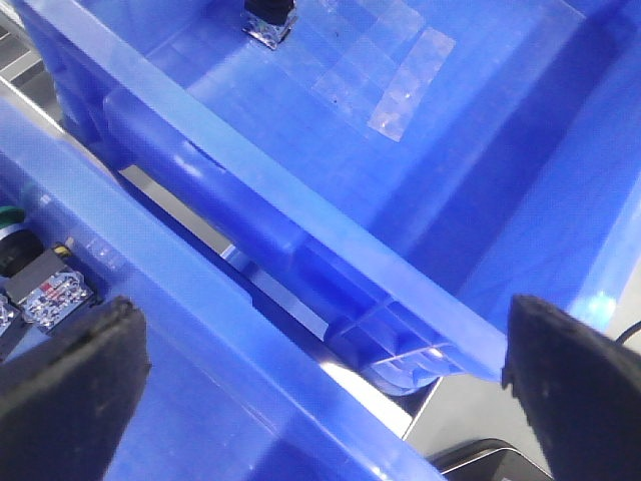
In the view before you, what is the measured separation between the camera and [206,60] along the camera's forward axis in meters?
0.391

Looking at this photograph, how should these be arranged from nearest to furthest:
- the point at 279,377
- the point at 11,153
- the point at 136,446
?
the point at 279,377 → the point at 11,153 → the point at 136,446

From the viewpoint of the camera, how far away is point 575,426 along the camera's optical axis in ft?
0.296

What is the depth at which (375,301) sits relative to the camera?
8.35 inches

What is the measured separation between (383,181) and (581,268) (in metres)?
0.197

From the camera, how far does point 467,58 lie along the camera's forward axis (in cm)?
45.4

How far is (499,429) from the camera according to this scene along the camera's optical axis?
3.370 ft

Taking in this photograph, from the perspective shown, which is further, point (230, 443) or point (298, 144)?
point (298, 144)

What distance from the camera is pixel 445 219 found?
0.377m

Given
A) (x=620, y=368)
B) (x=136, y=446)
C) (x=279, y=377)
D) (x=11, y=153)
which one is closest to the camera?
(x=620, y=368)

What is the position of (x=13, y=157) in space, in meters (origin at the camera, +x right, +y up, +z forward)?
(-0.115, 0.023, 0.186)

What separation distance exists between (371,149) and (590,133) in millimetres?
157

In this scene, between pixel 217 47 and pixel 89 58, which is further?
pixel 217 47

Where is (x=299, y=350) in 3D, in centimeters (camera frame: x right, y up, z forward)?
(-0.7, -4.4, 17.0)

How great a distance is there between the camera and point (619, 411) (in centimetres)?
7.7

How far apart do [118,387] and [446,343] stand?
123 millimetres

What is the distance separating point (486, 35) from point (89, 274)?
0.399m

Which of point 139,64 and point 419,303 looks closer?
point 419,303

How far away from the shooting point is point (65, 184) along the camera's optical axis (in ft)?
0.597

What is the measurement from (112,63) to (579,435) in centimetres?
19.8

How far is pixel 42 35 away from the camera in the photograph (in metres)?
0.225

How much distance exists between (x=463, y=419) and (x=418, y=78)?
32.72 inches

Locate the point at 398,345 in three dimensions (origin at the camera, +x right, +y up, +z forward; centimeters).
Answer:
(3.7, -6.1, 24.1)
